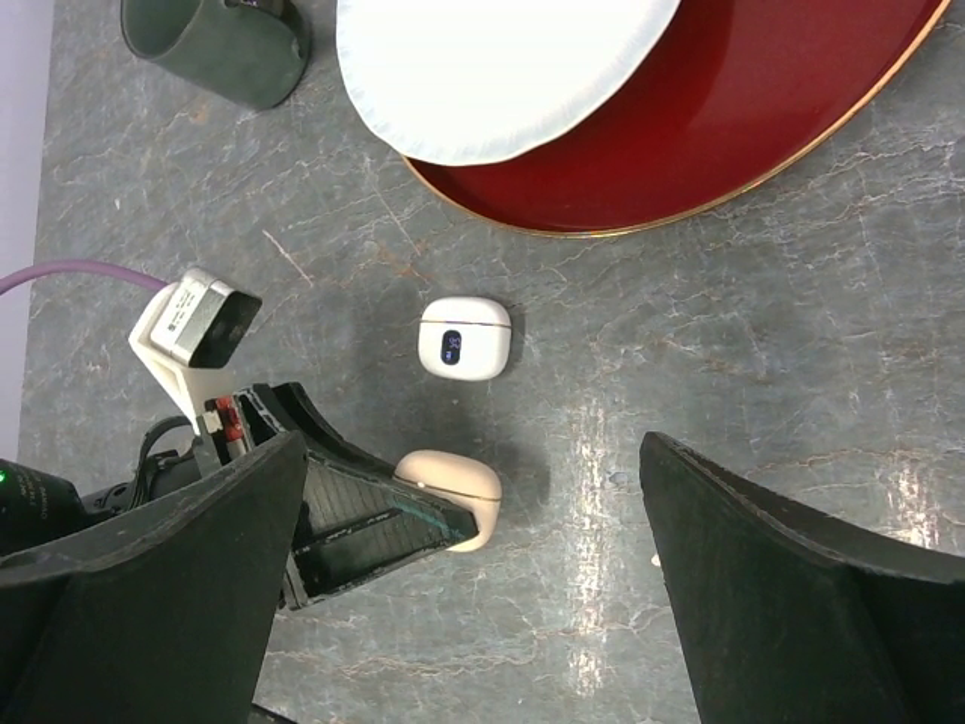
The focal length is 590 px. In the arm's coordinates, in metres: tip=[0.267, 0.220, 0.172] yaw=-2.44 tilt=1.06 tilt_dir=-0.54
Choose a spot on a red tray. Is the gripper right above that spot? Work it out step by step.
Red tray: at (748, 82)
Spot straight below the gripper: (641, 435)
Error right in the picture ≈ 0.058 m
Error up in the picture ≈ 0.160 m
Picture right, in the arm's axes = (cos(yaw), sin(yaw)) = (cos(-2.44), sin(-2.44)) = (-0.764, -0.645)
Picture up, in the arm's axes = (-sin(yaw), cos(yaw)) = (0.645, -0.764)
Move = error right × picture right + error up × picture up = 0.058 × (-0.764, -0.645) + 0.160 × (0.645, -0.764) = (0.059, -0.160) m
New position = tip + move = (0.267, 0.220) + (0.059, -0.160) = (0.326, 0.060) m
Length of the move = √(0.059² + (-0.160)²) = 0.171 m
Lined up (within 0.02 m)? 0.171 ≥ 0.02, so no
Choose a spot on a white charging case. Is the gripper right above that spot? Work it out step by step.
White charging case: at (463, 331)
Spot straight below the gripper: (641, 435)
Error right in the picture ≈ -0.085 m
Error up in the picture ≈ 0.055 m
Picture right, in the arm's axes = (cos(yaw), sin(yaw)) = (cos(-2.44), sin(-2.44)) = (-0.764, -0.645)
Picture up, in the arm's axes = (-sin(yaw), cos(yaw)) = (0.645, -0.764)
Move = error right × picture right + error up × picture up = -0.085 × (-0.764, -0.645) + 0.055 × (0.645, -0.764) = (0.100, 0.013) m
New position = tip + move = (0.267, 0.220) + (0.100, 0.013) = (0.367, 0.233) m
Length of the move = √(0.100² + 0.013²) = 0.101 m
Lined up (within 0.02 m)? 0.101 ≥ 0.02, so no
